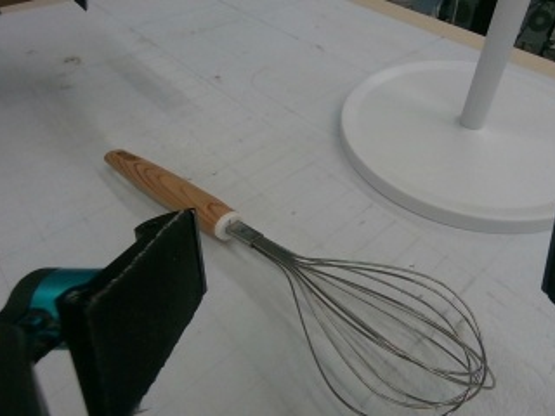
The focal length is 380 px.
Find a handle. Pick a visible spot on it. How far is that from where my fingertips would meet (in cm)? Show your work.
Where the fingertips would meet: at (362, 229), depth ≈ 11.2 cm
Handle: at (160, 184), depth ≈ 22.9 cm
Ahead = object depth - fingertip depth = 22.9 - 11.2 = 11.7 cm
Right of the fingertips ≈ -11.4 cm
Down from the fingertips ≈ -2.1 cm
Distance = sqrt(ahead^2 + right^2 + down^2) = sqrt(11.7^2 + (-11.4)^2 + (-2.1)^2) = 16.5 cm
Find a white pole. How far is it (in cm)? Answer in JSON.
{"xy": [505, 28], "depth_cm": 23.9}
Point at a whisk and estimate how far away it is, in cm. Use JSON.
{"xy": [401, 359], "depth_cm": 17.9}
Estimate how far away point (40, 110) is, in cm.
31.8
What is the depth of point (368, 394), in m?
0.168
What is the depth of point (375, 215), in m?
0.241
